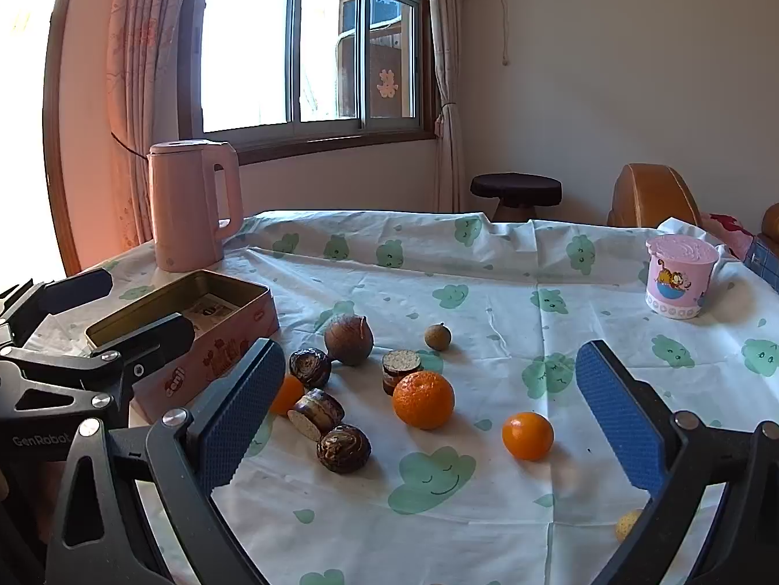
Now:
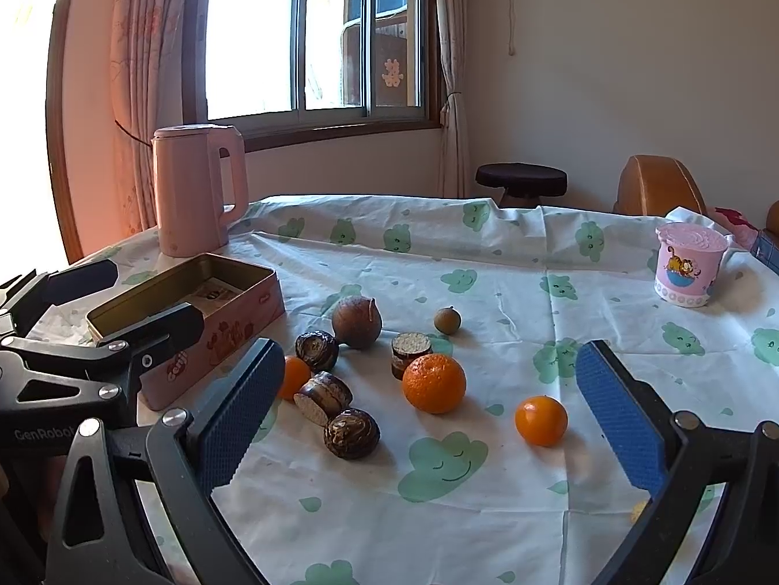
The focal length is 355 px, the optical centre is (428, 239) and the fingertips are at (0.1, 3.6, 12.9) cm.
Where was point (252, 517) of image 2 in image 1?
[248, 527]
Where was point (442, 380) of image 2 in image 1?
[430, 397]
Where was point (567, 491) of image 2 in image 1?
[553, 505]
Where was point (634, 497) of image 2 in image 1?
[621, 508]
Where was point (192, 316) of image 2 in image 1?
[183, 325]
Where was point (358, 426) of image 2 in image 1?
[349, 442]
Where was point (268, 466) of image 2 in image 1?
[264, 479]
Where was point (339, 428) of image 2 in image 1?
[331, 444]
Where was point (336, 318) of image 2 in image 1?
[328, 336]
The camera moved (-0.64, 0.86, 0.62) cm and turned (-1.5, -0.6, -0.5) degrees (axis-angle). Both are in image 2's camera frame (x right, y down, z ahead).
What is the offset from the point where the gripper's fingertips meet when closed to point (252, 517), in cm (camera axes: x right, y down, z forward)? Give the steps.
Match in image 1: (248, 527)
Lens distortion: too large to triangulate
Depth ≈ 14.1 cm
Right of the camera ≈ -10.4 cm
Down from the camera ≈ 16.4 cm
Offset = (right, down, depth) − fingertips = (-10.4, 16.4, 14.1) − (0.1, 3.6, 12.9) = (-10.5, 12.8, 1.2) cm
Between the fingers? no
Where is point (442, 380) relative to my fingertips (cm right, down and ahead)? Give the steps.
Match in image 1: (430, 397)
Lens distortion: small
Corrected for the turn = (430, 397) rotated by (1.5, 0.6, 0.5) degrees = (432, 386)
Shift in x = 432 − 442 = -10 px
Pixels from centre = 432 − 428 = 4 px
Depth = (focal length × move right − pixels from centre × move ahead) ÷ shift = (355 × (-0.64) − 4 × 0.62) ÷ (-10) = (-227.2 − 2.48) ÷ (-10) = -229.68 ÷ (-10) = 23.0 cm
Right of the camera ≈ 0.9 cm
Down from the camera ≈ 9.6 cm
Offset = (right, down, depth) − fingertips = (0.9, 9.6, 23.0) − (0.1, 3.6, 12.9) = (0.8, 6.0, 10.1) cm
Between the fingers? no
